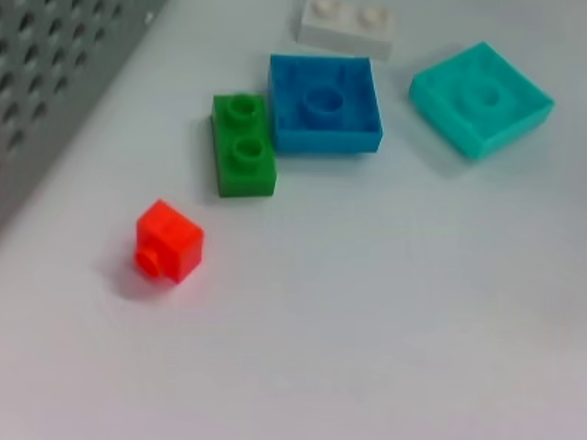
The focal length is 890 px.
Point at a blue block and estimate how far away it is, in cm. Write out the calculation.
Pixel: (481, 103)
Edges: (440, 64), (517, 136)
Span in the image = sqrt((517 - 440)^2 + (136 - 64)^2) = 105 px
True span ≈ 3.3 cm
Depth = focal length * true span / span in the image = 890 * 3.3 / 105 = 28.0 cm
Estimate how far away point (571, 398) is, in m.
0.23
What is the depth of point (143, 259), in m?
0.23
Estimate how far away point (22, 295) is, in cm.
23.0
